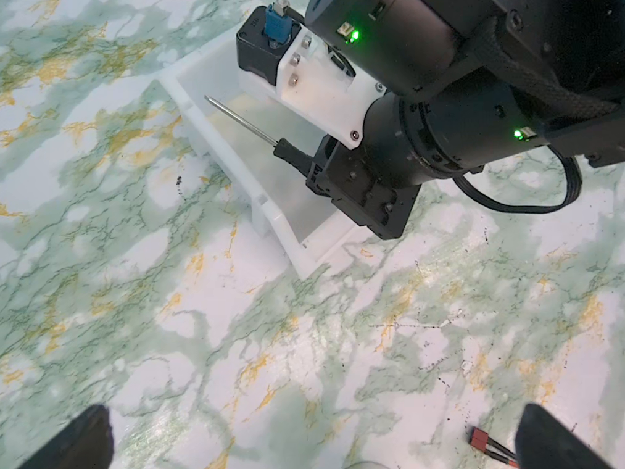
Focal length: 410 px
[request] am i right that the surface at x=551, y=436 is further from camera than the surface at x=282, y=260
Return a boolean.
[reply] false
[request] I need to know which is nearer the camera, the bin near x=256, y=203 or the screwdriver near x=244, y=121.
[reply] the bin
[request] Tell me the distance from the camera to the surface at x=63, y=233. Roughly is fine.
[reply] 34 centimeters
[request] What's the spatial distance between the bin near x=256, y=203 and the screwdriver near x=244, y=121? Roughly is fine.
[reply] 12 centimeters
